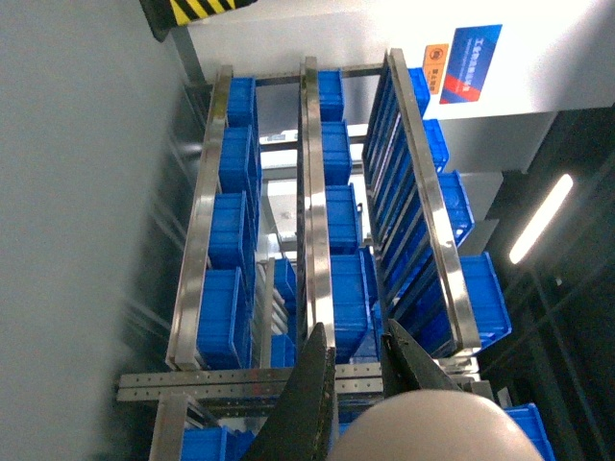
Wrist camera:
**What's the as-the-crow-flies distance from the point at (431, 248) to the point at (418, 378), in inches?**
roughly 65.5 inches

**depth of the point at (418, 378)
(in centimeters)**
roughly 8.1 centimeters

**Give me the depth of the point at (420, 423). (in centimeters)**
roughly 6.7 centimeters

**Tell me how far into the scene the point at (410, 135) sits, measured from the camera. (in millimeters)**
roughly 1982 millimeters

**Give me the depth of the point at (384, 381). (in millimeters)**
roughly 100 millimeters

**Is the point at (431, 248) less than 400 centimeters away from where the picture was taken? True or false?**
true

